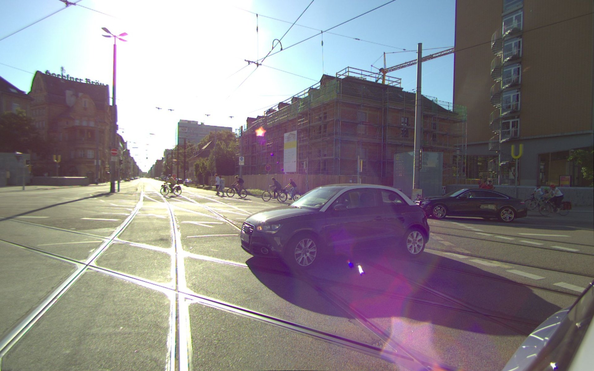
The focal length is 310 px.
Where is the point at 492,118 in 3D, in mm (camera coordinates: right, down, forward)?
(29976, -9156, 46056)

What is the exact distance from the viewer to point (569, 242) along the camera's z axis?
7680 millimetres

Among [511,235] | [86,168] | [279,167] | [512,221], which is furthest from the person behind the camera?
[86,168]

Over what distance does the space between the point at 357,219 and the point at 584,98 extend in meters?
46.9

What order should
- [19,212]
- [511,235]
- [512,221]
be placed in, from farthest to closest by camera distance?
[512,221] > [19,212] > [511,235]

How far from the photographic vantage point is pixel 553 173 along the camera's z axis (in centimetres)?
3948

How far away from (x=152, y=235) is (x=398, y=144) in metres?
34.1

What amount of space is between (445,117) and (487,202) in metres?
31.9

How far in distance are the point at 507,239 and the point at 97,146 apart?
80.5m

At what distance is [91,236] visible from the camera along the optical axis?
23.9ft

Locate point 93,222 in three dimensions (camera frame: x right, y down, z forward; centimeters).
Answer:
(-616, 120, 948)

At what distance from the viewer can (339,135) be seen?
3426 cm

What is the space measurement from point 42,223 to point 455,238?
38.3 ft

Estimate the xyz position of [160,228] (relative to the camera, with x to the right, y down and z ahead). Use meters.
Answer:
(-3.72, 1.26, 8.63)

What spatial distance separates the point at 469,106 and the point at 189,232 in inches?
2098

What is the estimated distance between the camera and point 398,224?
19.3 feet

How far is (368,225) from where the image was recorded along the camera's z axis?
5.63 m

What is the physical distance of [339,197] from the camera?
5603 millimetres

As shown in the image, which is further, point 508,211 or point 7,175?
point 7,175

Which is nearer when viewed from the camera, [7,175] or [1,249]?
[1,249]

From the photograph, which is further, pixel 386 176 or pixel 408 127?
pixel 408 127

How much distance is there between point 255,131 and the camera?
58803mm

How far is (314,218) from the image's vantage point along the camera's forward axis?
520 centimetres
